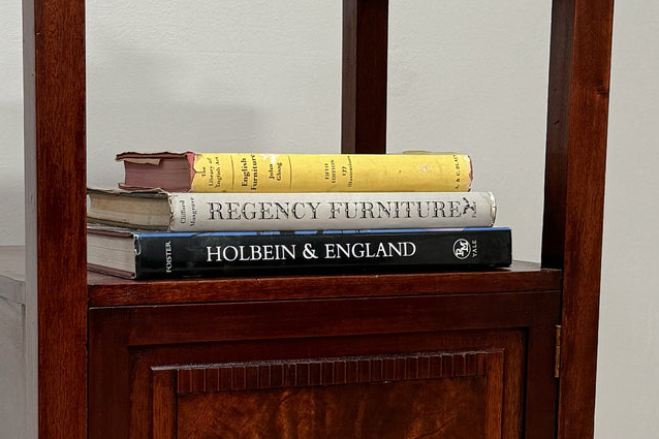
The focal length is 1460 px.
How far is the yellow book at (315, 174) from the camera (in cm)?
147.9
